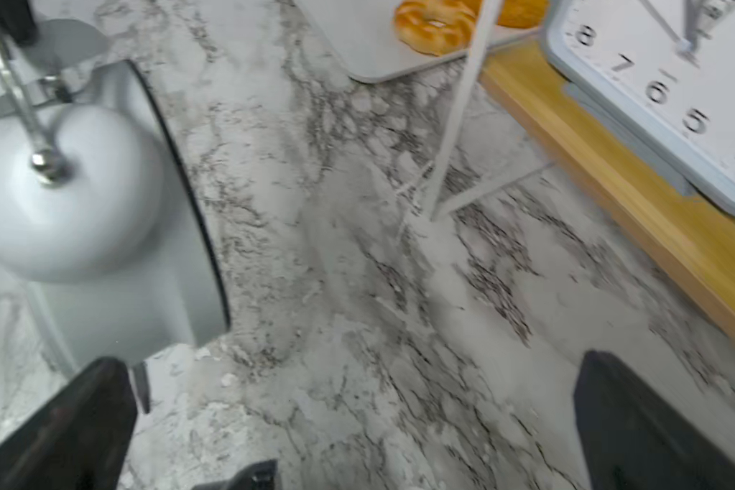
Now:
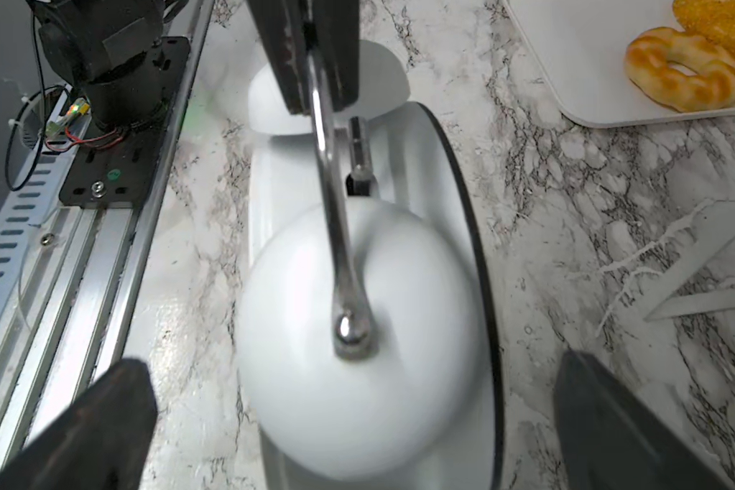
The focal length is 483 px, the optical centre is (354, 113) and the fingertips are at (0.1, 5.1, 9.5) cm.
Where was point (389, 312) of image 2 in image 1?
[79, 155]
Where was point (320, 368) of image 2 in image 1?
[35, 200]
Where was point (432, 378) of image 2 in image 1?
[116, 187]
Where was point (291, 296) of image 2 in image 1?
[8, 169]
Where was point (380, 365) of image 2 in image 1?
[75, 186]
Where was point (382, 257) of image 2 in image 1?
[71, 127]
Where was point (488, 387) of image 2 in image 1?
[186, 208]
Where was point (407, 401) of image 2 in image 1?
[97, 203]
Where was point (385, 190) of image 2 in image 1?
[81, 98]
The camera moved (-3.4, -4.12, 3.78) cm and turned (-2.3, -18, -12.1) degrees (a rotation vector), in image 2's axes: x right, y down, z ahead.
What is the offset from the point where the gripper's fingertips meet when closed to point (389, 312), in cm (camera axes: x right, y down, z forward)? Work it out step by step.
In image 1: (79, 155)
Lens distortion: small
With the camera's turn undone = (79, 155) rotated by (2.3, 18, 12.1) degrees = (253, 95)
Disparity in y = 95 - 312 = -217 px
Pixels from centre = 95 - 113 = -18 px
Depth = (focal length * move down - pixels from centre * move ahead) / disparity = (483 * (-4.12) - (-18) * 3.78) / (-217) = (-1989.96 - (-68.04)) / (-217) = -1921.92 / (-217) = 8.9 cm
Right of the camera: about 0.6 cm
Down from the camera: about 3.4 cm
From the fingertips = (right, down, depth) - fingertips = (0.6, 3.4, 8.9) - (0.1, 5.1, 9.5) = (0.5, -1.7, -0.6) cm
Would the fingertips close on that exact spot? maybe
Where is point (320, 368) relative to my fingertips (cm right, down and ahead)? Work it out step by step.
In image 1: (35, 200)
Lens distortion: small
With the camera's turn undone = (35, 200) rotated by (2.3, 18, 12.1) degrees = (213, 125)
Disparity in y = 125 - 368 = -243 px
Pixels from centre = 125 - 113 = 12 px
Depth = (focal length * move down - pixels from centre * move ahead) / disparity = (483 * (-4.12) - 12 * 3.78) / (-243) = (-1989.96 - 45.36) / (-243) = -2035.32 / (-243) = 8.4 cm
Right of the camera: about -0.6 cm
Down from the camera: about 4.1 cm
From the fingertips = (right, down, depth) - fingertips = (-0.6, 4.1, 8.4) - (0.1, 5.1, 9.5) = (-0.7, -1.0, -1.1) cm
Would the fingertips close on that exact spot? maybe
